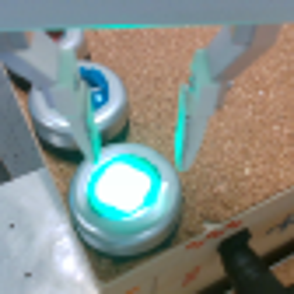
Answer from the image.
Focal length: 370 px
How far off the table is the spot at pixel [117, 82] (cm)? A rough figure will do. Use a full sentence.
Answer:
Measured up from the table, the spot at pixel [117, 82] is at 4 centimeters.
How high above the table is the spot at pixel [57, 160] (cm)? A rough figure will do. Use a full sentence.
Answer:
The spot at pixel [57, 160] is 0 centimeters above the table.
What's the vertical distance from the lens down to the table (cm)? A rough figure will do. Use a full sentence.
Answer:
The lens's height over the table is 23 centimeters.
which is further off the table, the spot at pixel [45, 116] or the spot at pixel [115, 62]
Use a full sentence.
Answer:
Of the spot at pixel [45, 116] and the spot at pixel [115, 62], the spot at pixel [45, 116] is higher.
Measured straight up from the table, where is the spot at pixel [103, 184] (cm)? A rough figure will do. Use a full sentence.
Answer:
The spot at pixel [103, 184] is 4 centimeters above the table.
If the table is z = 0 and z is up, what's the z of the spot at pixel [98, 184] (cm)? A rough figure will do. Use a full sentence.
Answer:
The spot at pixel [98, 184] is 4 centimeters above the table.
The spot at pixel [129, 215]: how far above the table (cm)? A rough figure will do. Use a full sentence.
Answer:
Relative to the table, the height of the spot at pixel [129, 215] is 4 centimeters.
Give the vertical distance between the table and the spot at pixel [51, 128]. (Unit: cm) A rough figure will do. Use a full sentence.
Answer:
Relative to the table, the height of the spot at pixel [51, 128] is 4 centimeters.
